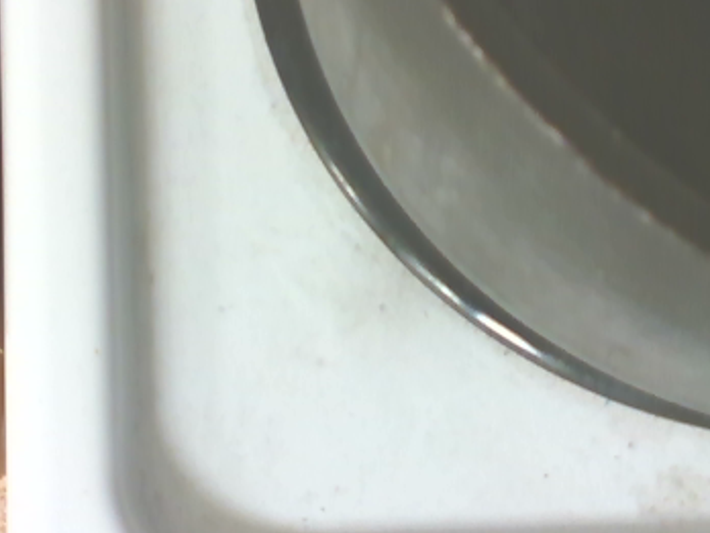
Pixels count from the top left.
Estimate depth: the spot at <278, 507>. Give it in mm.
194 mm
Say the depth of the spot at <215, 313>. Give it in mm.
196 mm
What's the range from the camera to the spot at <80, 211>, in mm?
191 mm
From the spot at <68, 462>, how far is the spot at <215, 313>, in mm?
32 mm
Is it more than 310 mm from the camera to the spot at <68, 462>? Yes or no?
no
Taking depth into account, what's the distance between the spot at <582, 431> and the spot at <278, 507>, in mm?
49 mm
